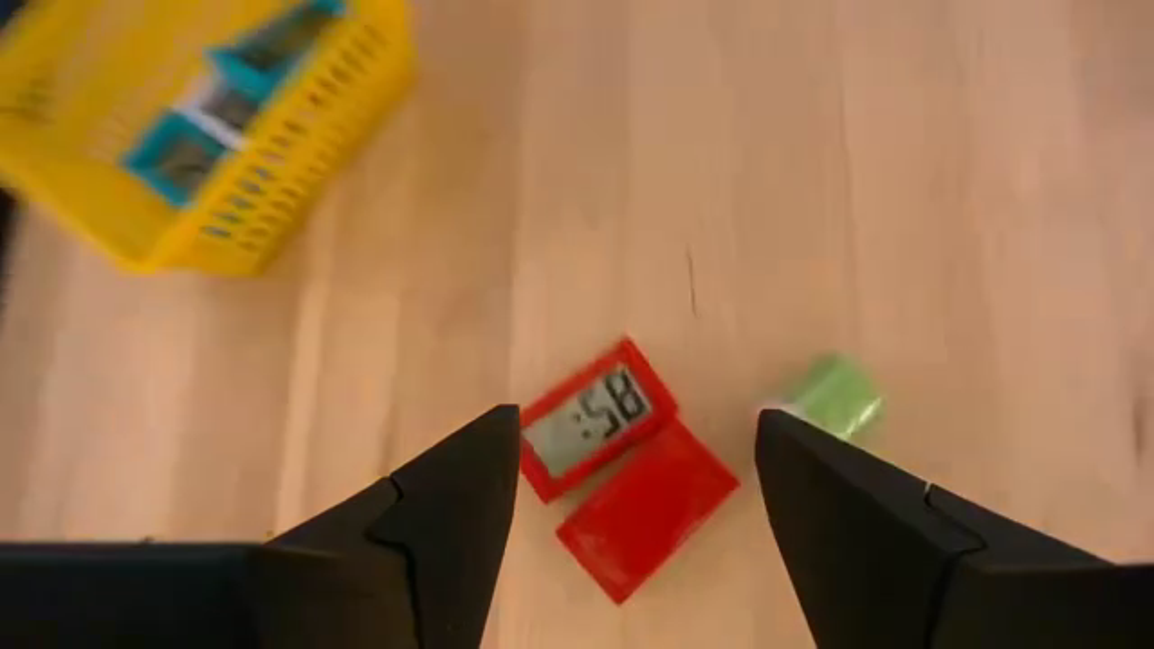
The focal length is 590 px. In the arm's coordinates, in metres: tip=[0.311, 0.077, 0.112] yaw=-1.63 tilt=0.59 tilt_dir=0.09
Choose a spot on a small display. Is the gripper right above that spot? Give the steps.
Small display: pixel (592, 419)
Spot straight below the gripper: (640, 449)
Offset right in the image ≈ -0.018 m
Offset up in the image ≈ 0.011 m
Image right, in the arm's axes = (cos(yaw), sin(yaw)) = (cos(-1.63), sin(-1.63)) = (-0.059, -0.998)
Image up, in the arm's axes = (-sin(yaw), cos(yaw)) = (0.998, -0.059)
Move = offset right * image right + offset up * image up = -0.018 * (-0.059, -0.998) + 0.011 * (0.998, -0.059) = (0.012, 0.017) m
New position = tip + move = (0.311, 0.077) + (0.012, 0.017) = (0.323, 0.094) m
Distance to move = sqrt(0.012^2 + 0.017^2) = 0.021 m
Lined up (within 0.02 m)? 0.021 >= 0.02, so no
